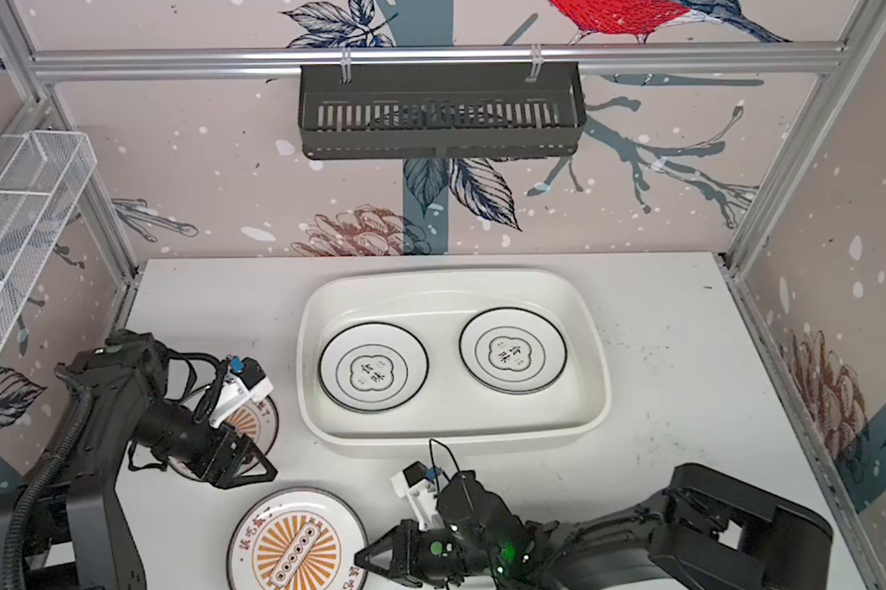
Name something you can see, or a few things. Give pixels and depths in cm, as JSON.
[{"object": "black hanging wire basket", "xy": [395, 110], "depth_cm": 108.1}]
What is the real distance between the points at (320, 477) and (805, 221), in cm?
89.5
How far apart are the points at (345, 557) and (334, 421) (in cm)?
23.2
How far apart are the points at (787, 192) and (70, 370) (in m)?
1.14
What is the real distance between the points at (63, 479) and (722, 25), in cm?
101.2
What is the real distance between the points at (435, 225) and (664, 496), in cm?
78.0
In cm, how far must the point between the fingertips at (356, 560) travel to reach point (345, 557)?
1.5
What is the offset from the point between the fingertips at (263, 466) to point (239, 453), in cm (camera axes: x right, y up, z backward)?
-1.0, 3.5, 8.4
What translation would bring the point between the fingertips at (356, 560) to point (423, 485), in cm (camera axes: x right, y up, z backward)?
8.6, 9.7, 0.4
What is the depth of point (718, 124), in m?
1.05
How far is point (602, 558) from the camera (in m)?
0.57
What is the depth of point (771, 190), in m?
1.13
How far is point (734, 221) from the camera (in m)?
1.21
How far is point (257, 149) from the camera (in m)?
1.08
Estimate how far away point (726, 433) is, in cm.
99.7
